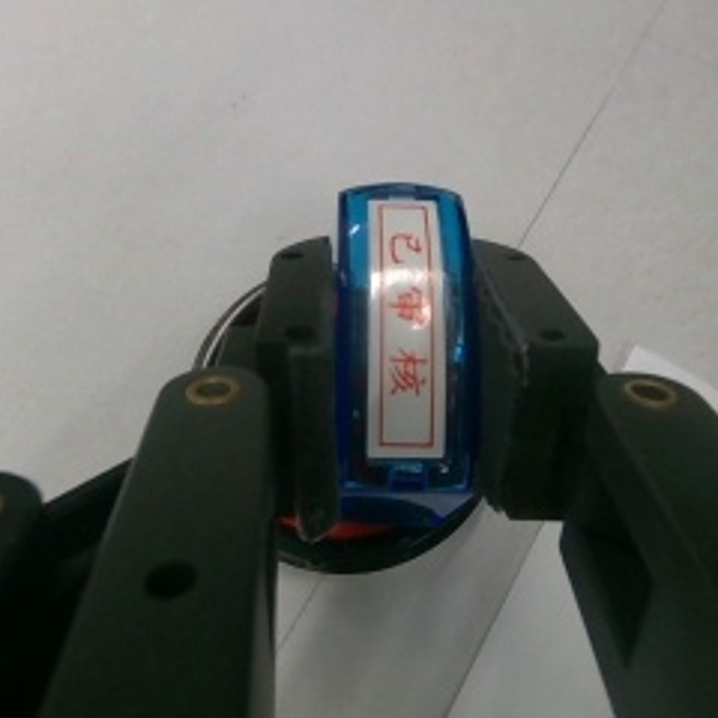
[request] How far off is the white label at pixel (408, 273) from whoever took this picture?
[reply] 0.103 m
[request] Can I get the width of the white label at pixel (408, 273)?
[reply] 0.012 m
